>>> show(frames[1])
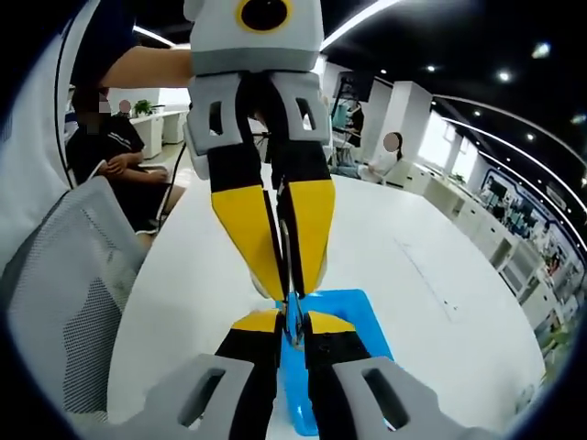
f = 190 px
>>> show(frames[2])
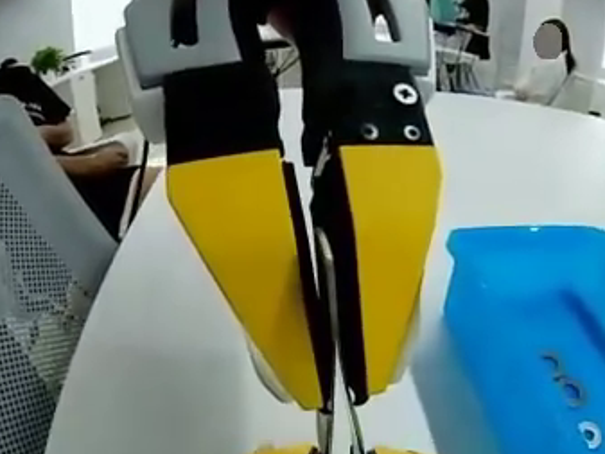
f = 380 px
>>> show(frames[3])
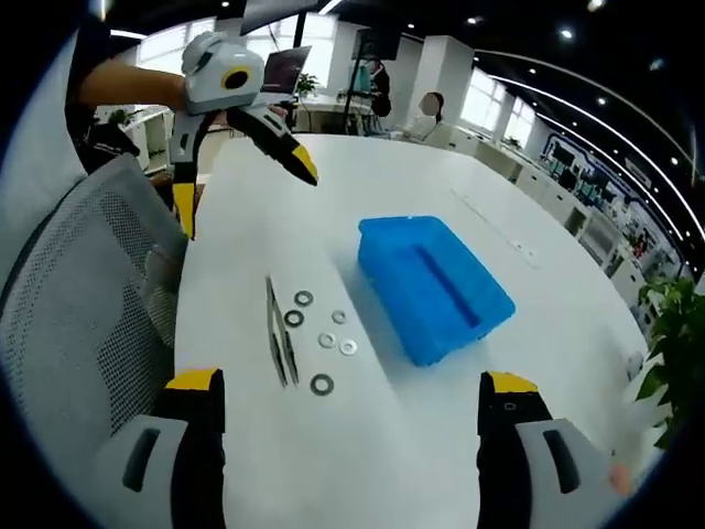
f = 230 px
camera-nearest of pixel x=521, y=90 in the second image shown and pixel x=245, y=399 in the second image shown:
pixel x=245, y=399 in the second image shown
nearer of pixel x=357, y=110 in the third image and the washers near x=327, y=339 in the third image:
washers near x=327, y=339 in the third image
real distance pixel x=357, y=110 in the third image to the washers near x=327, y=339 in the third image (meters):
2.44
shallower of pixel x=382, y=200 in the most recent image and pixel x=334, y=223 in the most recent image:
pixel x=334, y=223 in the most recent image
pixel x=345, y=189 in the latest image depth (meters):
0.43
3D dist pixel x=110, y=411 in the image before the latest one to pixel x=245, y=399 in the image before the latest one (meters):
0.07
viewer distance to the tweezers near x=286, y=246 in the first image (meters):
0.08
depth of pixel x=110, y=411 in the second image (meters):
0.16
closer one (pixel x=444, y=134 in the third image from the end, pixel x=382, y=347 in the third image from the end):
pixel x=382, y=347 in the third image from the end
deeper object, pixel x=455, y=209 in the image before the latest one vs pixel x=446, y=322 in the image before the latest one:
pixel x=455, y=209 in the image before the latest one
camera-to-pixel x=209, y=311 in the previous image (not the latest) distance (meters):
0.22
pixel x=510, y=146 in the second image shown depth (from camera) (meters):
0.48
